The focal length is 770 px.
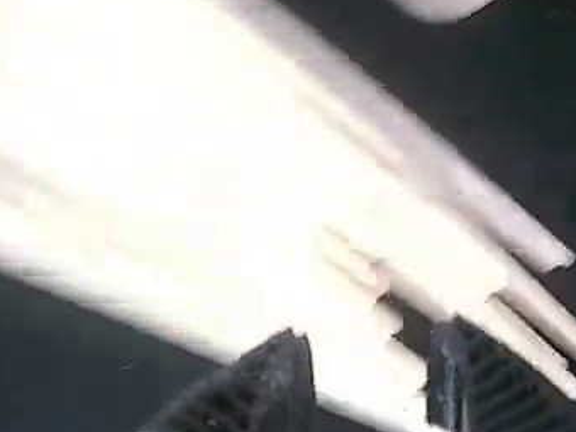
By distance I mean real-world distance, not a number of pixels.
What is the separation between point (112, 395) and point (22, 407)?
0.063ft

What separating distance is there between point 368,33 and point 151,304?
0.087 meters

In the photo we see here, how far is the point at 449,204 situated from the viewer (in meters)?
0.198

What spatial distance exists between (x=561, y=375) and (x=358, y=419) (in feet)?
0.191

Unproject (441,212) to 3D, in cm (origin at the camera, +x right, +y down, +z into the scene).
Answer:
(4.0, -0.1, 19.7)

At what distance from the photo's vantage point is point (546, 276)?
8.14 inches

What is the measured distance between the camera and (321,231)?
0.628 ft

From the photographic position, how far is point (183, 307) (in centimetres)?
18.6

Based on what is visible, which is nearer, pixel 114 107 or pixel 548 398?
pixel 548 398

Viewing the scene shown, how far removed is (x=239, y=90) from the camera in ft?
0.616

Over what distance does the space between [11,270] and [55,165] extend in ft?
0.084

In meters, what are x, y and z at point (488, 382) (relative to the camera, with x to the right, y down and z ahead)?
(0.031, 0.025, 0.115)

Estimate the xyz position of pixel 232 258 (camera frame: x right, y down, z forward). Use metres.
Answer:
(-0.013, 0.010, 0.188)

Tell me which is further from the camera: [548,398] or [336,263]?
[336,263]

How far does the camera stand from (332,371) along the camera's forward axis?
19.3cm

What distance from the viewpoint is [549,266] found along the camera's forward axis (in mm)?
206

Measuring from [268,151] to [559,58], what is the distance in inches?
3.44

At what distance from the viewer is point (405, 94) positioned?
0.199 m

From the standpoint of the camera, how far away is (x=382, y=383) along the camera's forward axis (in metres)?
0.195

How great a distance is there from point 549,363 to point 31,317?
0.434 ft
